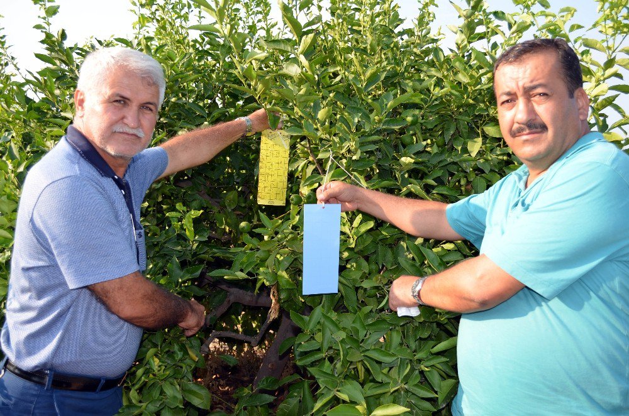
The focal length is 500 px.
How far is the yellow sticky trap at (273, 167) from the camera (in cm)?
219.7
